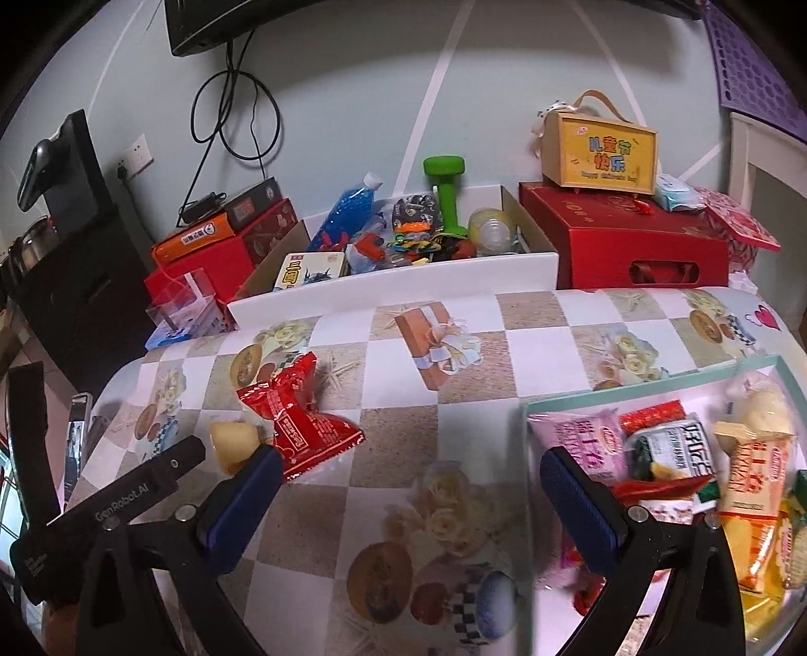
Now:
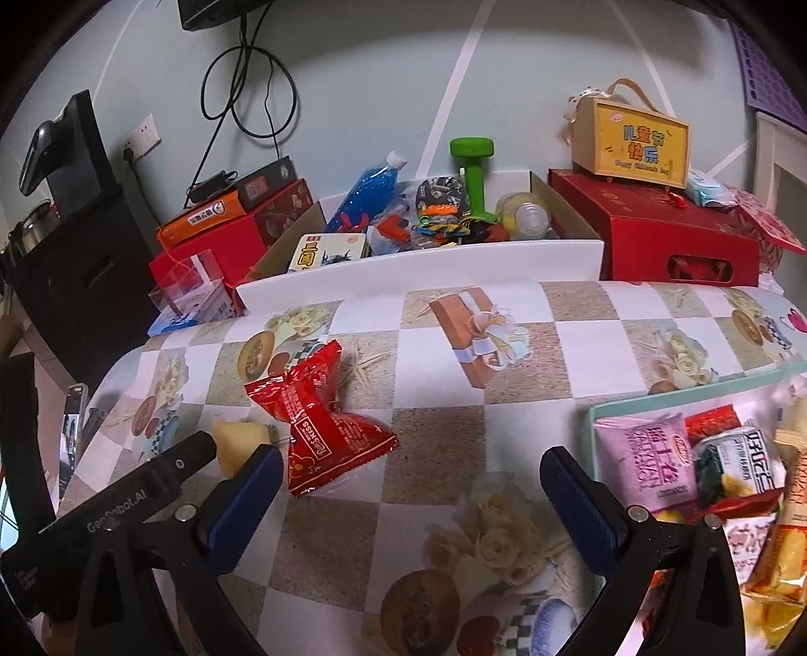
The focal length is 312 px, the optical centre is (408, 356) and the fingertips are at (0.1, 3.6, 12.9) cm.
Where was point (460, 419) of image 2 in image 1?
[417, 416]
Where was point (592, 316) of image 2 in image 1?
[542, 324]
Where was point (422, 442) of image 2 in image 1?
[384, 436]
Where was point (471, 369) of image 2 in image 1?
[428, 374]
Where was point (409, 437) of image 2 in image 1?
[374, 432]
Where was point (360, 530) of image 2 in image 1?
[332, 509]
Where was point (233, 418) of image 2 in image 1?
[227, 419]
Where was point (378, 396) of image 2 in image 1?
[349, 398]
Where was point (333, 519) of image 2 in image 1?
[310, 501]
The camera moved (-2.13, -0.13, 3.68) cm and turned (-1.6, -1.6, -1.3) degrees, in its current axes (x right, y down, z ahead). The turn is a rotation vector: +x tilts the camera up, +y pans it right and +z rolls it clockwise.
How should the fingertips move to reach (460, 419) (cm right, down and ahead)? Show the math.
In image 1: (417, 416)
Lens distortion: small
With the camera's turn undone = (417, 416) rotated by (1.6, 1.6, 1.3) degrees = (424, 407)
Disparity in x = 424 - 460 = -36 px
Pixels from centre = 424 - 408 = 16 px
Depth = (focal length * move right - pixels from centre * move ahead) / disparity = (312 * (-2.13) - 16 * 3.68) / (-36) = (-664.56 - 58.88) / (-36) = -723.44 / (-36) = 20.1 cm
Right of the camera ~ 3.5 cm
Down from the camera ~ 4.2 cm
From the fingertips = (right, down, depth) - fingertips = (3.5, 4.2, 20.1) - (0.1, 3.6, 12.9) = (3.4, 0.6, 7.2) cm
Would closing now pinch that exact spot? no
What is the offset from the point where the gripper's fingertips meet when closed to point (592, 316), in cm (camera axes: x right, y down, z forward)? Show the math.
In image 1: (542, 324)
Lens distortion: too large to triangulate
Depth by eye ~ 21.9 cm
Right of the camera ~ 14.9 cm
Down from the camera ~ -3.2 cm
From the fingertips = (right, down, depth) - fingertips = (14.9, -3.2, 21.9) - (0.1, 3.6, 12.9) = (14.8, -6.8, 9.0) cm
Would closing now pinch that exact spot? no
